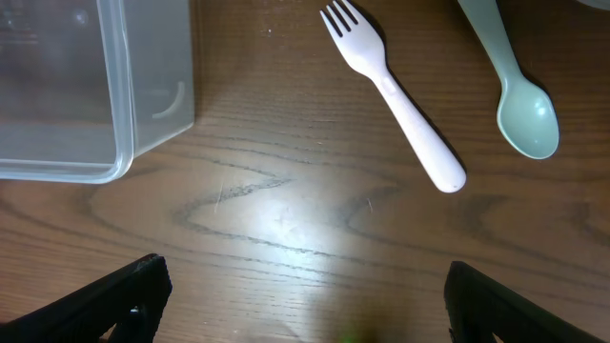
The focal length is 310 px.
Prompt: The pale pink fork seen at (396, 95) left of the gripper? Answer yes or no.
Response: No

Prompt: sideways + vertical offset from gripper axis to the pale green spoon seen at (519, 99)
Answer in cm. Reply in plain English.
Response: It's 14.1 cm right and 3.0 cm up in the gripper's frame.

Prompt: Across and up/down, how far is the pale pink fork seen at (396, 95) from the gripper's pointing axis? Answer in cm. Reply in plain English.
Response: In the gripper frame, pointing the fingers straight at the pale pink fork seen at (396, 95) calls for a shift of 6.4 cm right and 2.9 cm up.

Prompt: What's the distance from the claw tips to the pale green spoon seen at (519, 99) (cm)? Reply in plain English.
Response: Estimated at 19.3 cm.

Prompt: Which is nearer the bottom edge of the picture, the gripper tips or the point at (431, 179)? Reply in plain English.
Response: The gripper tips are closer to the bottom edge than the point at (431, 179).

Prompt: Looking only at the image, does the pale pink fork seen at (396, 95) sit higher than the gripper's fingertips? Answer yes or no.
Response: Yes.

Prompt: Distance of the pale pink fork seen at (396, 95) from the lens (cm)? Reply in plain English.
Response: Maybe 21.4 cm.

